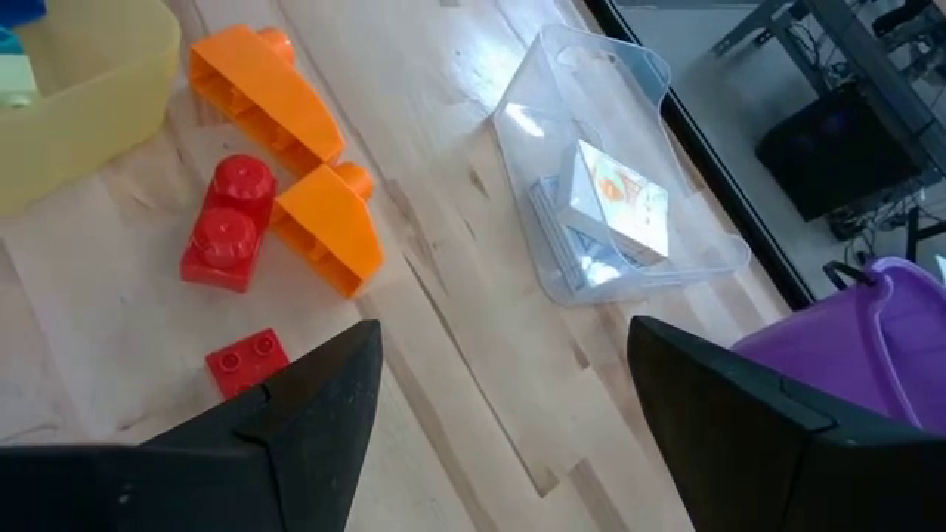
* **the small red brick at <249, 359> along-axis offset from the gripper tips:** 9.5cm
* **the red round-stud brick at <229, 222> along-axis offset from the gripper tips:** 12.1cm
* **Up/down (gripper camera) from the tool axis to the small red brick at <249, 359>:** down
